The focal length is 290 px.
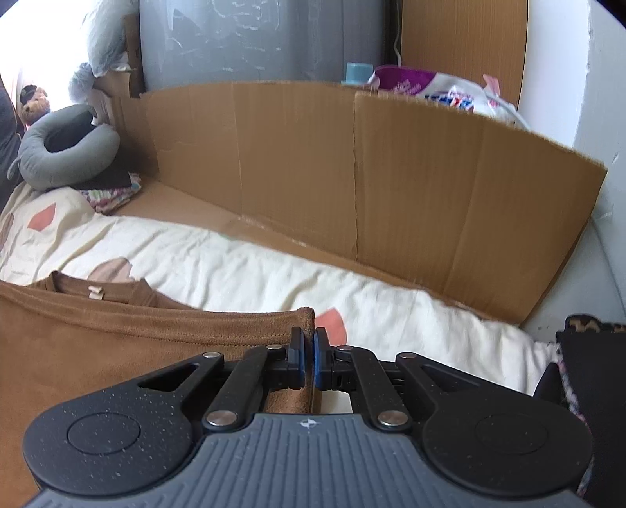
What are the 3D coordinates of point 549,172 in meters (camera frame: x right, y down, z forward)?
(0.188, -0.071, 0.161)

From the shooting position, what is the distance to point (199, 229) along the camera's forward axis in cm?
41.7

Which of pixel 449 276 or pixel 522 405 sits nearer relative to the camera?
pixel 522 405

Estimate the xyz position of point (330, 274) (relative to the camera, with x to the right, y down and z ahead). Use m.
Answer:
(0.025, 0.014, 0.340)

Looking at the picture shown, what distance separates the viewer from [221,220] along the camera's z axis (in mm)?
475

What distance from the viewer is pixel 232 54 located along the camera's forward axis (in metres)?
0.359

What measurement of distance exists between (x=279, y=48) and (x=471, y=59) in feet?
1.138

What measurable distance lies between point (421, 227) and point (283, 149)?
7.69 inches

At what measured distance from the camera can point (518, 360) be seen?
22.1 centimetres

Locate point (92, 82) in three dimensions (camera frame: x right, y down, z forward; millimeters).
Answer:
(-550, -455, 469)

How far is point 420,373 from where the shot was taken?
7.5 centimetres

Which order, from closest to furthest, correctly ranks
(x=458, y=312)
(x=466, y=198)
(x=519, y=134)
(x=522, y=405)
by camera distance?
(x=522, y=405)
(x=519, y=134)
(x=466, y=198)
(x=458, y=312)

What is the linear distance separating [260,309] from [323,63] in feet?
1.167

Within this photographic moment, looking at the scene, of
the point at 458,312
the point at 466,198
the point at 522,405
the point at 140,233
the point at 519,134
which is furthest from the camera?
the point at 140,233

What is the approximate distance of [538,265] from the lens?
0.706ft

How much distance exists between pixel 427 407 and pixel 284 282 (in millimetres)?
276

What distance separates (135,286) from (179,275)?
0.063 meters

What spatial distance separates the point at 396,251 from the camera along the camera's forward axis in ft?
1.071

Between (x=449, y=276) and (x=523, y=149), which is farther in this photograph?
(x=449, y=276)

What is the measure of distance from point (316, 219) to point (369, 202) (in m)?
0.092

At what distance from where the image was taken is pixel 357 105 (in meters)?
0.233

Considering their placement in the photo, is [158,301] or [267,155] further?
[267,155]

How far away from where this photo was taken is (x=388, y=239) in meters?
0.322
